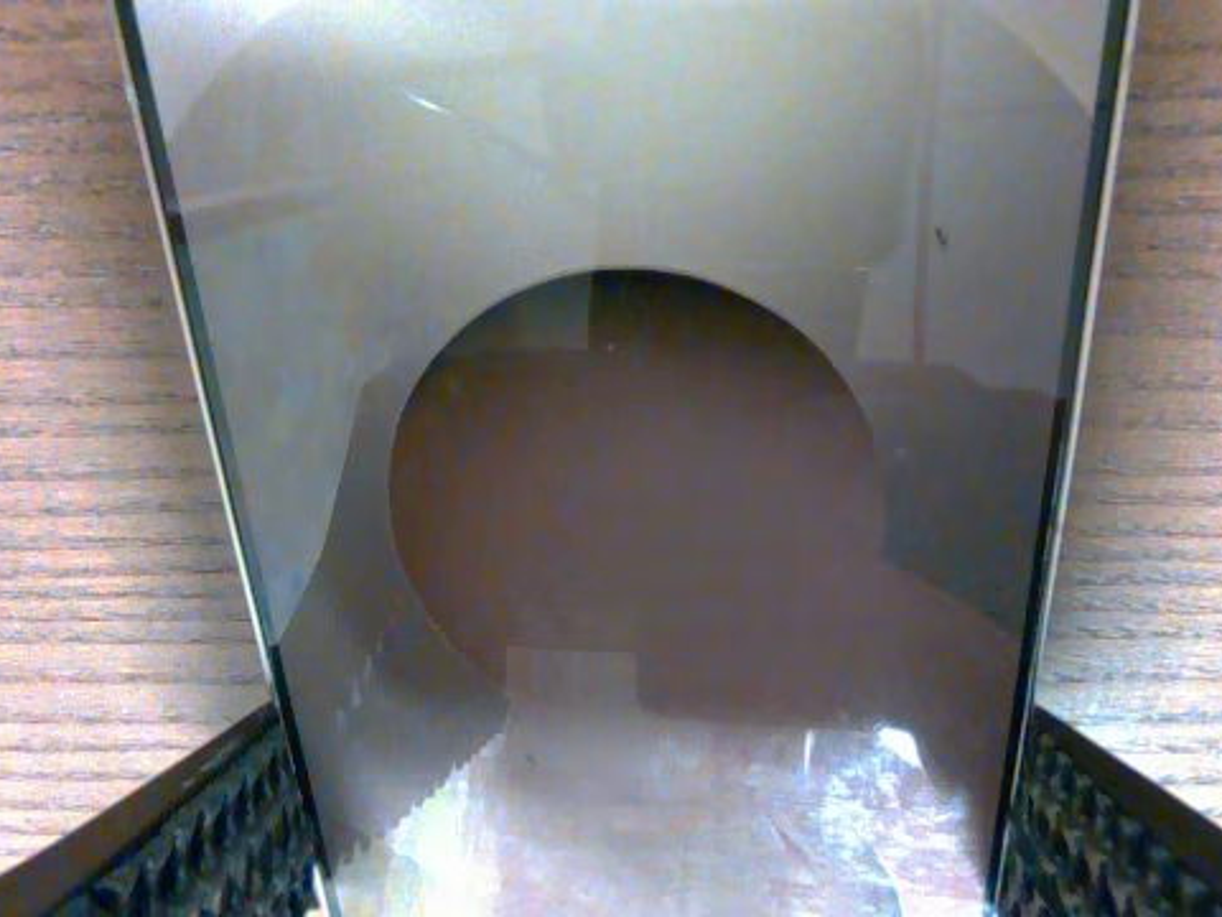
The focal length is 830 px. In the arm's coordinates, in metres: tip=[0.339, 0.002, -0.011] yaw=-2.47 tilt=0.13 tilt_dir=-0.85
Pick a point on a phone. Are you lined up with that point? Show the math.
Phone: pixel (637, 258)
Where the gripper would land: (667, 752)
Error right in the picture ≈ -0.004 m
Error up in the picture ≈ 0.057 m
Picture right, in the arm's axes = (cos(yaw), sin(yaw)) = (cos(-2.47), sin(-2.47)) = (-0.783, -0.622)
Picture up, in the arm's axes = (-sin(yaw), cos(yaw)) = (0.622, -0.783)
Move = error right × picture right + error up × picture up = -0.004 × (-0.783, -0.622) + 0.057 × (0.622, -0.783) = (0.039, -0.042) m
New position = tip + move = (0.339, 0.002) + (0.039, -0.042) = (0.378, -0.040) m
Distance to move = √(0.039² + (-0.042)²) = 0.057 m
Lined up (within 0.02 m)? 0.057 ≥ 0.02, so no
